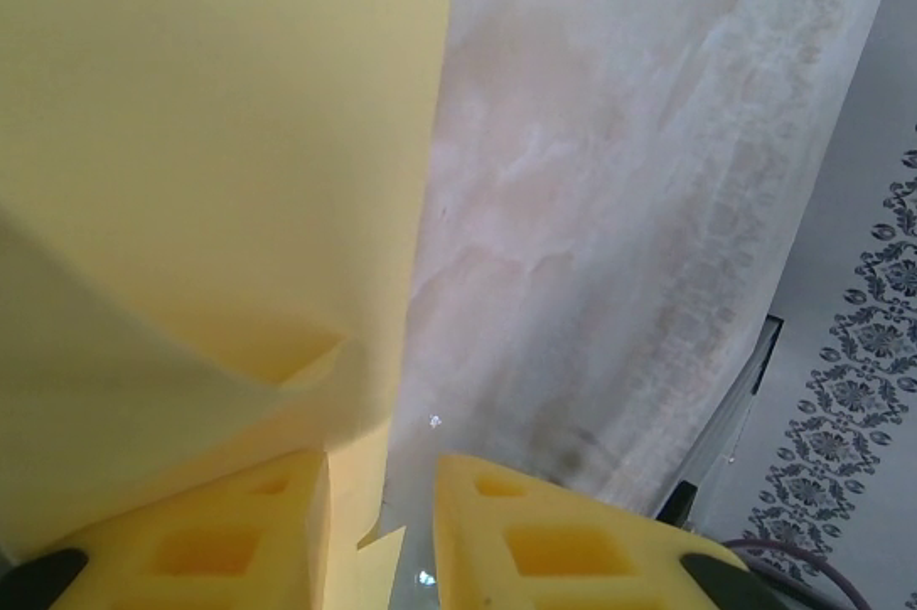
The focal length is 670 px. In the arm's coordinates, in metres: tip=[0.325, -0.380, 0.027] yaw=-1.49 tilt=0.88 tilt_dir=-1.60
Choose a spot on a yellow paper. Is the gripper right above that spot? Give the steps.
Yellow paper: pixel (145, 54)
Going straight down, the gripper lands at: (334, 450)
Gap right in the image ~ -0.019 m
Gap up in the image ~ 0.063 m
Image right, in the arm's axes = (cos(yaw), sin(yaw)) = (cos(-1.49), sin(-1.49)) = (0.081, -0.997)
Image up, in the arm's axes = (-sin(yaw), cos(yaw)) = (0.997, 0.081)
Move = gap right * image right + gap up * image up = -0.019 * (0.081, -0.997) + 0.063 * (0.997, 0.081) = (0.061, 0.024) m
Target = tip + move = (0.325, -0.380) + (0.061, 0.024) = (0.386, -0.356) m
Distance to move = sqrt(0.061**2 + 0.024**2) = 0.066 m
Lined up (within 0.02 m)? 0.066 >= 0.02, so no
